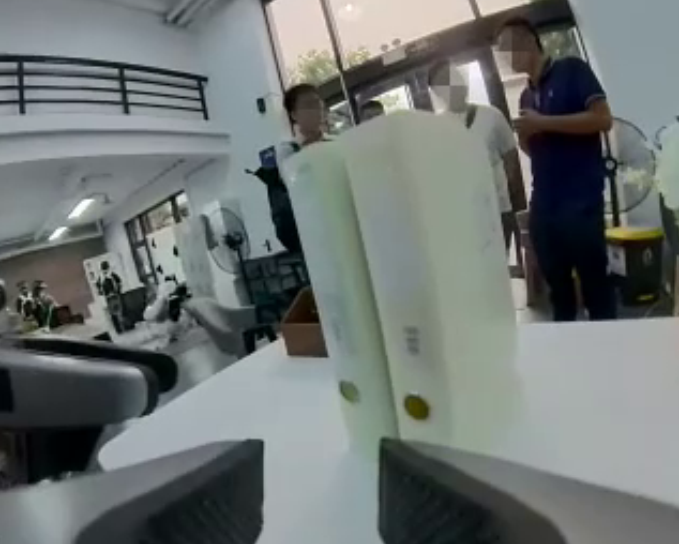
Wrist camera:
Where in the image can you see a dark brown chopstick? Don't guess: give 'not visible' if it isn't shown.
not visible
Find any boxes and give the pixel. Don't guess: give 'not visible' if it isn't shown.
(408, 275)
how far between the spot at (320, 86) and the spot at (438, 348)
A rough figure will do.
Best guess: 4.2 metres.
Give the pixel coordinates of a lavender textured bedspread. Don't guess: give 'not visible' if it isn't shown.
not visible
